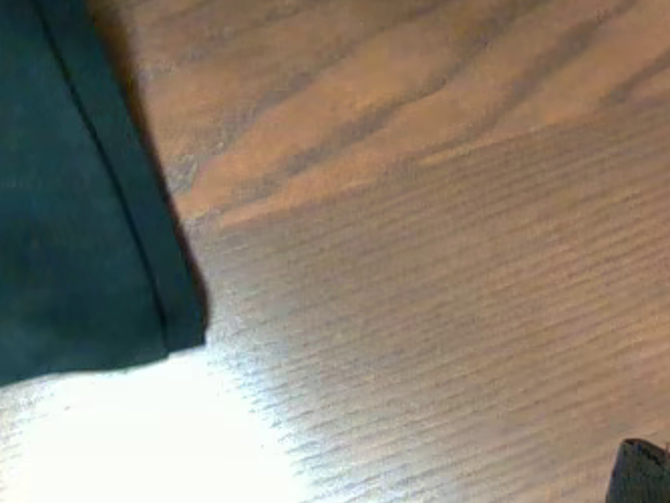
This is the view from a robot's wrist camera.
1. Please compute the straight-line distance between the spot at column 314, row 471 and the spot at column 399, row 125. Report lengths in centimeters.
about 12.9 centimeters
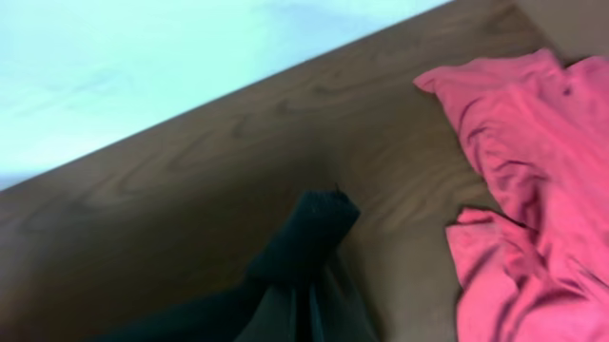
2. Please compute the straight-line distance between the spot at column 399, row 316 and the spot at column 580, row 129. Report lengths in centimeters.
about 36.2 centimeters
